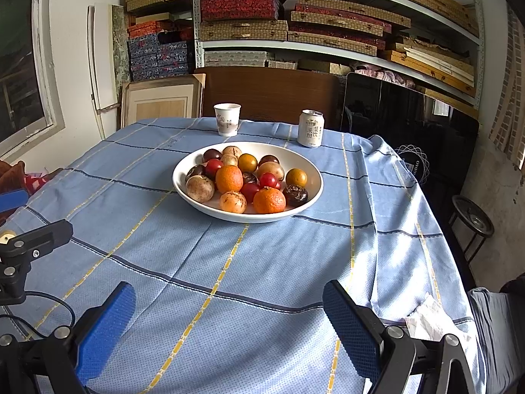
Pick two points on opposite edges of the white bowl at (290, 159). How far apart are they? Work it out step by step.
Actual span ≈ 25.3 cm
Edge pixels: (172, 178), (322, 186)
Span in the image = sqrt((322 - 172)^2 + (186 - 178)^2) = 150 px
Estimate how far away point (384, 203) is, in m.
0.378
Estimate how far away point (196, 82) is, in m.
1.300
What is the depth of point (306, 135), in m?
0.551
